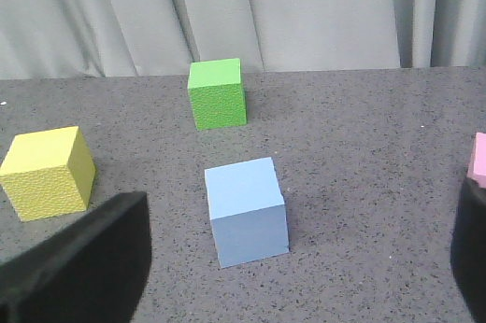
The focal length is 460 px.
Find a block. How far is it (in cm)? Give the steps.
Position in the image: (49, 168)
Endpoints: (40, 132), (54, 215)
Span in pixels = √((54 - 40)² + (215 - 132)²) = 84 px
Real span ≈ 8.3 cm
Distance = focal length × real span / span in pixels = 460 × 8.3 / 84 = 45.5 cm
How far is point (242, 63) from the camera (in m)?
0.651
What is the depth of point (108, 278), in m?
0.082
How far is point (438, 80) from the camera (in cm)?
62.0
